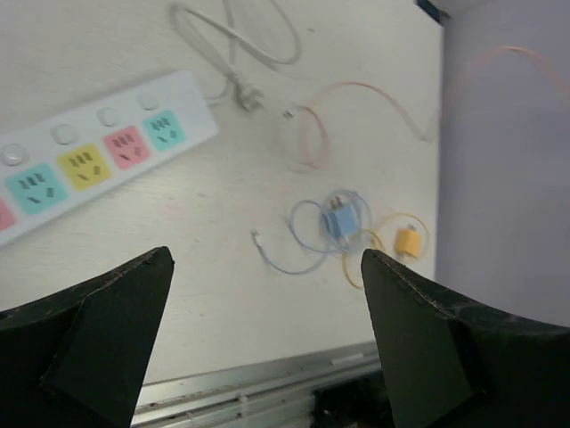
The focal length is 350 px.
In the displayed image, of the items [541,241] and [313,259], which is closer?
[313,259]

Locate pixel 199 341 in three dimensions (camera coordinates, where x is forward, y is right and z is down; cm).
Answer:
(40.7, -9.2, 14.5)

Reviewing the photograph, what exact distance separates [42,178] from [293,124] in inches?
12.60

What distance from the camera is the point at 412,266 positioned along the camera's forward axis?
2.248 ft

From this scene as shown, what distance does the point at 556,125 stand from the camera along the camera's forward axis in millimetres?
632

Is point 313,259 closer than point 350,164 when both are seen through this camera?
Yes

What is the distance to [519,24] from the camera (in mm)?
691

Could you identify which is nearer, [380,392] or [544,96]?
[380,392]

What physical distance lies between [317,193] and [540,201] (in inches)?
17.41

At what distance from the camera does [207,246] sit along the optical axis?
16.34 inches

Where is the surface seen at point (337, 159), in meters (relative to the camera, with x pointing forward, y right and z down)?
(0.556, 0.095, -0.092)

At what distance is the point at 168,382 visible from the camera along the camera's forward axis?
387 mm

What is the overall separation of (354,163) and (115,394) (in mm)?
527

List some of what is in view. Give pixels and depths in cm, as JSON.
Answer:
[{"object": "power strip", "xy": [98, 160], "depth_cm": 31.5}]

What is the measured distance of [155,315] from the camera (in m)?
0.132

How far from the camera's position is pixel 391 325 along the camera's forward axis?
11.3 centimetres

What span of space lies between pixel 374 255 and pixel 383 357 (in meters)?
0.036

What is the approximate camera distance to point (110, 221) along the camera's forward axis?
351 millimetres
